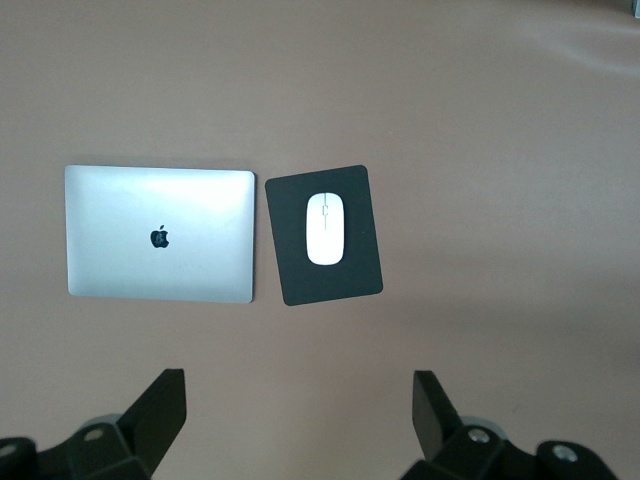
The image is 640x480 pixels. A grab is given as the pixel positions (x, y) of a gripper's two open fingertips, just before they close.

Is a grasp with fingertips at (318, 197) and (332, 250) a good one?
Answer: No

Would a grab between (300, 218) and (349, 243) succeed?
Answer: Yes

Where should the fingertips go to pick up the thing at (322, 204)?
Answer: [[301, 228], [349, 228]]

